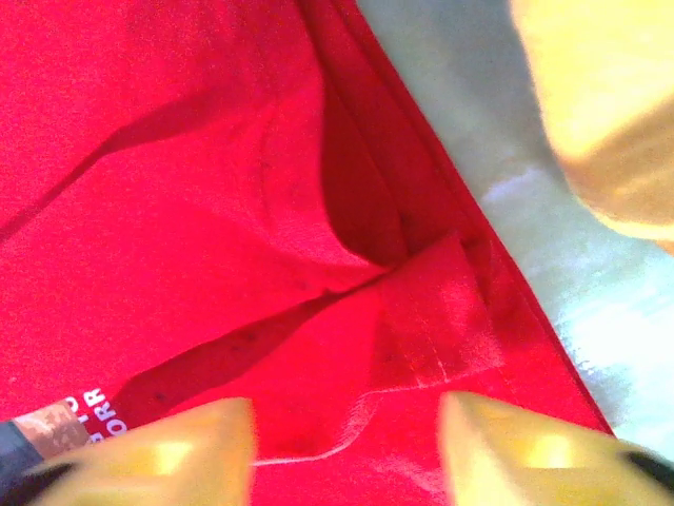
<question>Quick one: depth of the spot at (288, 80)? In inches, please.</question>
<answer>4.0 inches</answer>
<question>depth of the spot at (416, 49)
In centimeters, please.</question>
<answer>9.7 centimeters</answer>
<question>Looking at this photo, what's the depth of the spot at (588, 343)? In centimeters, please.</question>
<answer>10.6 centimeters</answer>
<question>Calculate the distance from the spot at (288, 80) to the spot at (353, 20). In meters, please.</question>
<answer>0.021 meters</answer>
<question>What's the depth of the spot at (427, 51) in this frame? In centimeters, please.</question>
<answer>9.6 centimeters</answer>
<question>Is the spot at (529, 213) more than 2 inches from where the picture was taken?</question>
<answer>yes</answer>
